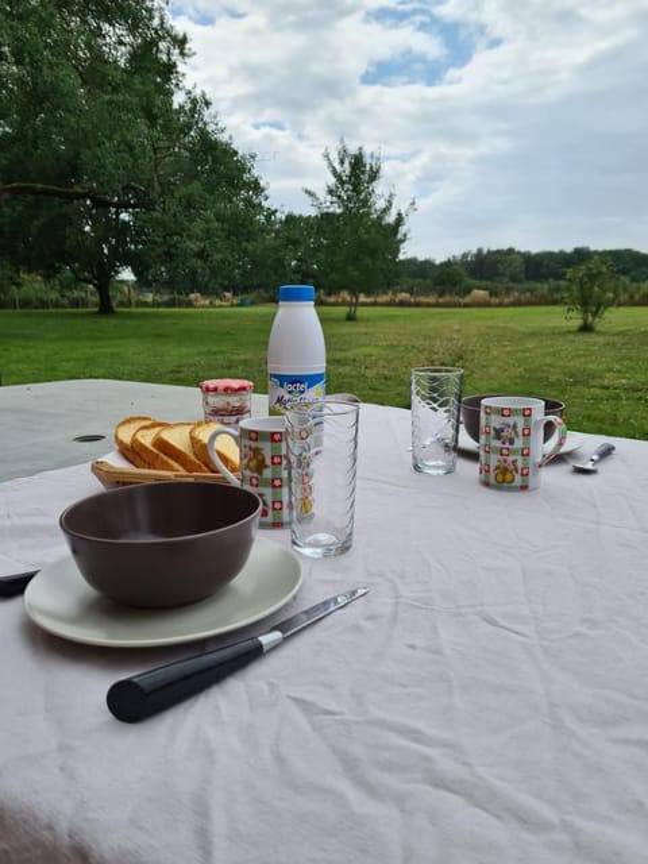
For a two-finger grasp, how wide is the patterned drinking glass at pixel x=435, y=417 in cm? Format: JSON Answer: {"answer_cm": 5.6}
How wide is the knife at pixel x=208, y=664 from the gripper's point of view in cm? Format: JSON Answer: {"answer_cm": 2.0}
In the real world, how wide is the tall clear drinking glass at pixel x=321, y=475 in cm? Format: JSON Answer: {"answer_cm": 5.8}
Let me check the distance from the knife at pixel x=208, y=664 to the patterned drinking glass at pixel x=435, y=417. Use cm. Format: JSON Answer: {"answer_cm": 55.3}
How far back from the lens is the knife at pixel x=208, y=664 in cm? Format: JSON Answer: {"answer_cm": 61.3}
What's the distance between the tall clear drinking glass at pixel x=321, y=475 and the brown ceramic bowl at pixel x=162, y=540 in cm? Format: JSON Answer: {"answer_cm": 21.2}
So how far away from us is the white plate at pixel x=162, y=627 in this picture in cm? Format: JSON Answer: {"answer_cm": 66.2}
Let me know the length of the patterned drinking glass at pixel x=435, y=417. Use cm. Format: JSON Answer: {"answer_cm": 12.8}
